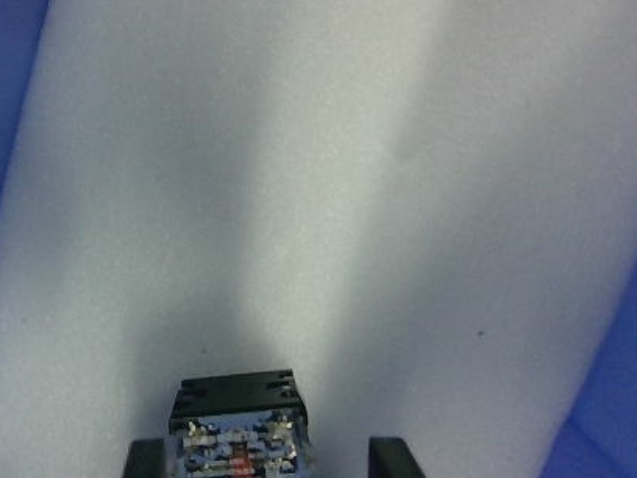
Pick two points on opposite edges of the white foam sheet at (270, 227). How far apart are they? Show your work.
Real size ≈ 17.6 cm
Edges: (11, 163), (612, 312)
Size in pixels = √((612 − 11)² + (312 − 163)²) = 619 px
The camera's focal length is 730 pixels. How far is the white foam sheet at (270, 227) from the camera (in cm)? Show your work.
Distance = focal length × real size ÷ size in pixels = 730 × 17.6 ÷ 619 = 20.8 cm
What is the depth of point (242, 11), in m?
0.199
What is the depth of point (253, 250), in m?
0.209
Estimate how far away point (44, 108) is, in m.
0.205
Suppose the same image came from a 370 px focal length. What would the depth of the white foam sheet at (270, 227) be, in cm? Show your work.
Distance = focal length × real size ÷ size in pixels = 370 × 17.6 ÷ 619 = 10.5 cm
